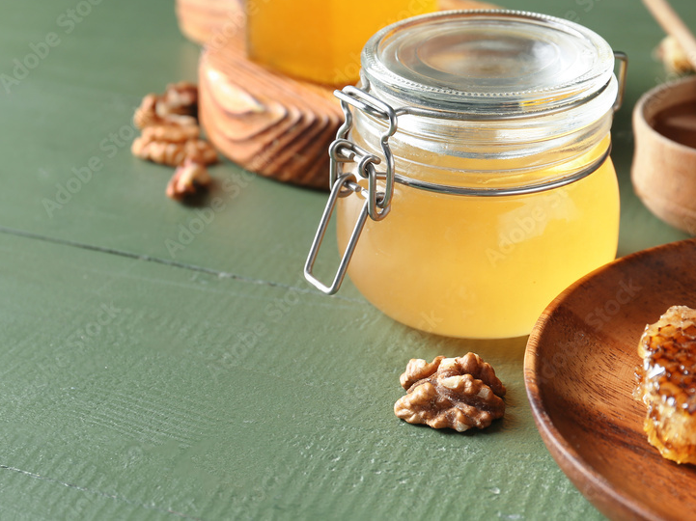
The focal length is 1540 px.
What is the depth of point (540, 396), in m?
0.449
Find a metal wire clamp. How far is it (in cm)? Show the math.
Pixel: (355, 178)
Endpoints: (328, 293), (373, 96)
Size in pixels = sqrt((373 - 328)**2 + (293 - 96)**2) = 202 px
True size ~ 6.6 cm
Distance from the camera = focal length * true size / size in pixels = 1540 * 6.6 / 202 = 50.3 cm
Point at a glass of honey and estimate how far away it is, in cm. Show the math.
Pixel: (475, 169)
Endpoints: (411, 325), (536, 15)
Size in pixels = sqrt((536 - 411)**2 + (325 - 15)**2) = 334 px
True size ~ 10.9 cm
Distance from the camera = focal length * true size / size in pixels = 1540 * 10.9 / 334 = 50.3 cm
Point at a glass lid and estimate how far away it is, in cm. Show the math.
Pixel: (487, 62)
Endpoints: (361, 60), (612, 64)
Size in pixels = sqrt((612 - 361)**2 + (64 - 60)**2) = 251 px
True size ~ 8.2 cm
Distance from the camera = focal length * true size / size in pixels = 1540 * 8.2 / 251 = 50.3 cm
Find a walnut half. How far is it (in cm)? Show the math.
Pixel: (451, 393)
Endpoints: (403, 396), (505, 393)
Size in pixels = sqrt((505 - 403)**2 + (396 - 393)**2) = 102 px
True size ~ 3.2 cm
Distance from the camera = focal length * true size / size in pixels = 1540 * 3.2 / 102 = 48.3 cm
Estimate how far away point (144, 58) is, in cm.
76.6
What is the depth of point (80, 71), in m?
0.747
